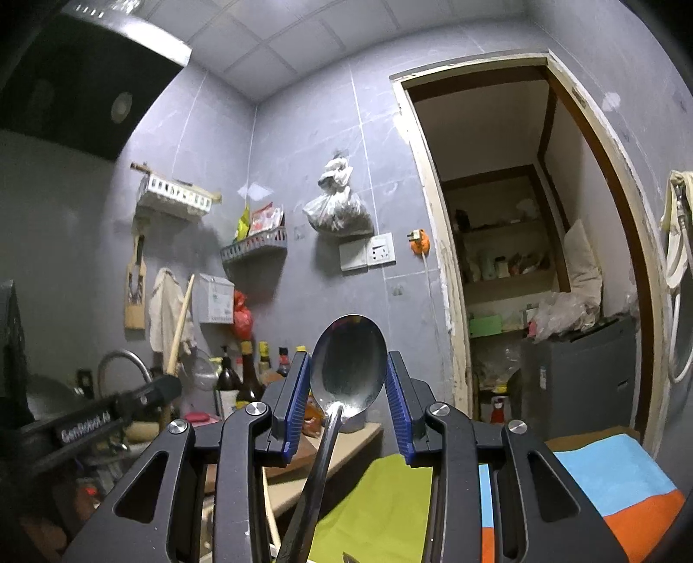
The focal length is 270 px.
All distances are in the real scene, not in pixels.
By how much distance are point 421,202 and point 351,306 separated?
37.0 cm

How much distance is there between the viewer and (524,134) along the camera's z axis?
1414mm

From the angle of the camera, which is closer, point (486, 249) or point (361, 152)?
point (361, 152)

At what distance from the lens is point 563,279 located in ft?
4.54

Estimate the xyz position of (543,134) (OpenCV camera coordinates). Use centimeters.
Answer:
(131.9, -102.0, 115.9)

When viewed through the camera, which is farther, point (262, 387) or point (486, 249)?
point (486, 249)

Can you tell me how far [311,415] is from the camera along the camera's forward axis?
664mm

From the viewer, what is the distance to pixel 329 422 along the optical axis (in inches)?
3.94

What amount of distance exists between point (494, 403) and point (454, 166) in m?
1.76

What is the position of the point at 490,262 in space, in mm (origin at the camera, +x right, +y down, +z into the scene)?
(1082, -196, 1749)

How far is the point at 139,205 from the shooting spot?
63.5cm

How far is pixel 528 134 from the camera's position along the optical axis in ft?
4.53

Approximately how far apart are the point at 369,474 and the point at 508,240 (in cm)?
191.5

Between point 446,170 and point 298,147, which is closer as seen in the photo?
point 298,147

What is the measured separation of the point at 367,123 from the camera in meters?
0.84

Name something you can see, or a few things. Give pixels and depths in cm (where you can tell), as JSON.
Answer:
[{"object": "coloured mat", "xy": [607, 472]}, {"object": "metal spoon", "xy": [348, 361], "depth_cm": 11.4}]

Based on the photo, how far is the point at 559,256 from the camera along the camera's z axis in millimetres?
1406

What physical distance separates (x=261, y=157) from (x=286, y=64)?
1.823ft
